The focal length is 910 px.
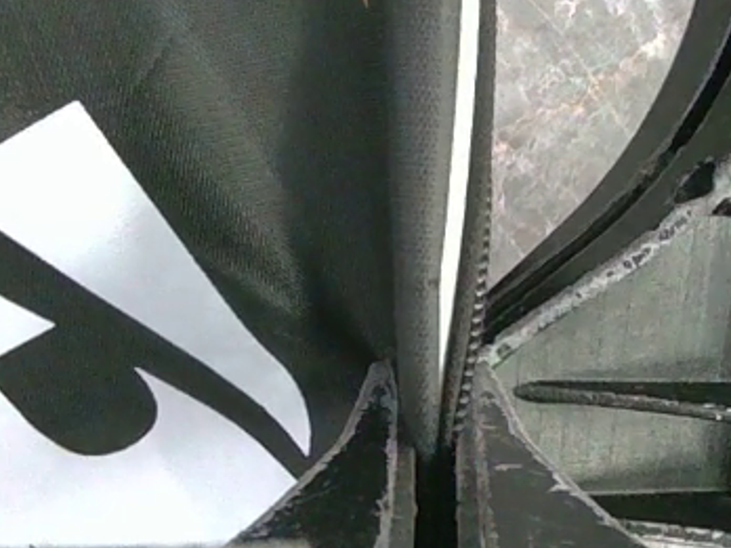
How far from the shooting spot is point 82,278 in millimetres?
217

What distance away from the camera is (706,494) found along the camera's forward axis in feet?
0.550

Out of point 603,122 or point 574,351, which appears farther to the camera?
point 603,122

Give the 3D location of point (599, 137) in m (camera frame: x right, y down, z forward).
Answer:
(0.096, -0.056, 0.363)

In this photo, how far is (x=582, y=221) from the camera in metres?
0.171

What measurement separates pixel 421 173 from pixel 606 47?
29.2 centimetres

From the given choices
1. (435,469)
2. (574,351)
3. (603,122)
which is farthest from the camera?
(603,122)

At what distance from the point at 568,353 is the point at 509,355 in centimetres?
1.1

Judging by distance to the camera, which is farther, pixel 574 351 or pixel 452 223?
pixel 574 351

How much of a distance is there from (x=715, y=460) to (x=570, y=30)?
24.6 centimetres

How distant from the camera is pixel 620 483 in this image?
167 mm

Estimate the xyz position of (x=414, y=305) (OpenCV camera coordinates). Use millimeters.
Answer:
(6, 4, 116)

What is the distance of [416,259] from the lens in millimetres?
116

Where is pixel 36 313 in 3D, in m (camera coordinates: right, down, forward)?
(-0.074, 0.009, 0.215)

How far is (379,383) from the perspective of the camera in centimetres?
13.1

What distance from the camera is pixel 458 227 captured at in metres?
0.118

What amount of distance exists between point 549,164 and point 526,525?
0.274 meters

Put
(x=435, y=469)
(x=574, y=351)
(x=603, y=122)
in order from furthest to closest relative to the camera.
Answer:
(x=603, y=122)
(x=574, y=351)
(x=435, y=469)

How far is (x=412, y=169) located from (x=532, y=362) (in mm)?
57

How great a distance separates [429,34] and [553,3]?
270mm

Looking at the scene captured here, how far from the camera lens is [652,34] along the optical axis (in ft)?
1.307

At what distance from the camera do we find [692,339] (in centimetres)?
16.3
